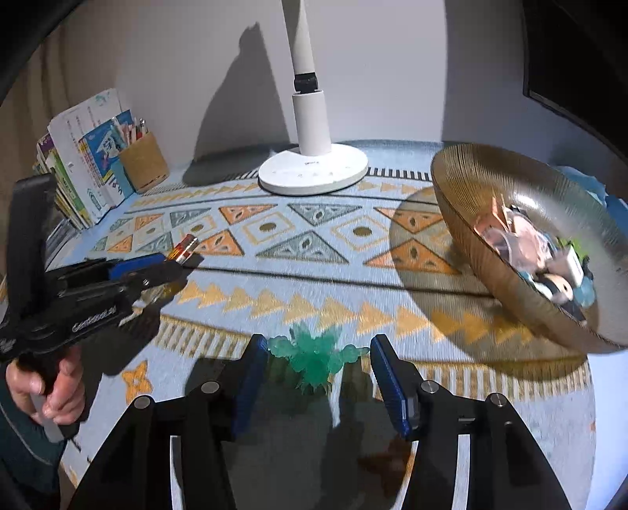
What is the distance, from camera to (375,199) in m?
0.266

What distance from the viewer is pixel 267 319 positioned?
0.176 m

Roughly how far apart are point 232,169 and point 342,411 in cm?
41.4

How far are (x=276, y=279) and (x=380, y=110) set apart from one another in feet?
1.074

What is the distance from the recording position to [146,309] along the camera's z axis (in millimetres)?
196

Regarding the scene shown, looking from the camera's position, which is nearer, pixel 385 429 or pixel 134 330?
pixel 385 429

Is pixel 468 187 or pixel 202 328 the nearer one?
pixel 202 328

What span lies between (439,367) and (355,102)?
0.388 meters

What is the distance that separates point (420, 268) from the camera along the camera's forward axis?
0.627ft

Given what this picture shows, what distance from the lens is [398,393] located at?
70 millimetres

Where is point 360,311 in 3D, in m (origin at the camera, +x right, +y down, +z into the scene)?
(0.031, 0.024, 0.172)

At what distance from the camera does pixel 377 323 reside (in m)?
0.164

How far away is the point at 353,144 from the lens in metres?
0.370

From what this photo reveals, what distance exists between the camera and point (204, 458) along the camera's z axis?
4.2 centimetres

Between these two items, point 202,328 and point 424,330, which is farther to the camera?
point 202,328

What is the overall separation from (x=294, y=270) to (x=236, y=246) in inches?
3.00

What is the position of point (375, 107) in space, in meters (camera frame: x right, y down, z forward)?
(0.095, -0.277, 0.314)

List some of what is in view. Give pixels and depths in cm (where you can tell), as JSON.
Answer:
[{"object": "translucent green spiky toy", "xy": [316, 357], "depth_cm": 11.0}, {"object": "cork pen holder", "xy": [143, 163], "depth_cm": 38.2}, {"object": "ribbed amber glass bowl", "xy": [471, 220]}, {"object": "lighter", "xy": [185, 247], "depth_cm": 19.8}]
